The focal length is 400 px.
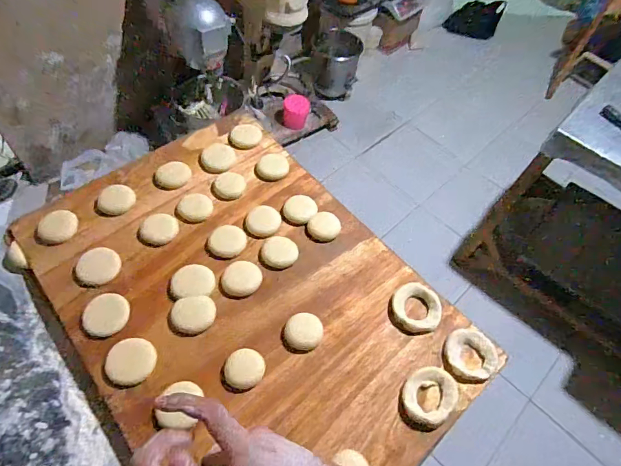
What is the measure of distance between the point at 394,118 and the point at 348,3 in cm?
65.4

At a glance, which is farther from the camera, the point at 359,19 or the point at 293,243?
the point at 359,19

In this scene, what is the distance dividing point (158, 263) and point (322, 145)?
1.70 meters

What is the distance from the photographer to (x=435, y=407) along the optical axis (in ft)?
1.60

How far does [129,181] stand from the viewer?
67.4 cm

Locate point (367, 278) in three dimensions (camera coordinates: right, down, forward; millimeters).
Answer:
(83, 66, 590)

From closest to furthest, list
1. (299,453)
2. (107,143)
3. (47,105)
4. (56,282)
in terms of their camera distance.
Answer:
(299,453)
(56,282)
(47,105)
(107,143)

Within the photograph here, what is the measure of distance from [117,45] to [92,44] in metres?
0.09

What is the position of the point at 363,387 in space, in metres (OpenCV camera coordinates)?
(0.066, 0.194, 0.507)

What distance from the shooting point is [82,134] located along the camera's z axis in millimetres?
1711

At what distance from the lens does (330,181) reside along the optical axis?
215.8cm

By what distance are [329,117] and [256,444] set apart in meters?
2.01

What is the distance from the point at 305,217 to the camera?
2.090 feet

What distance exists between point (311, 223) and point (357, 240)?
76 mm

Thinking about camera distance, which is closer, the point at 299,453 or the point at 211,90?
the point at 299,453

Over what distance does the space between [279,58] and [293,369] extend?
66.86 inches

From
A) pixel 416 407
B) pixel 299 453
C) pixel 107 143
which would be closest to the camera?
pixel 299 453

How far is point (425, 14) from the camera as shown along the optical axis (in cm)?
249.2

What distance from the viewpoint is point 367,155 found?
2.08 meters

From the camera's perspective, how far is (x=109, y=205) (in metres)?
0.61

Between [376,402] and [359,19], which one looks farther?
[359,19]

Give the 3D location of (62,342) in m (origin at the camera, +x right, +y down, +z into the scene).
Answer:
(-0.321, 0.141, 0.524)

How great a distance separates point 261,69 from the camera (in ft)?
6.16
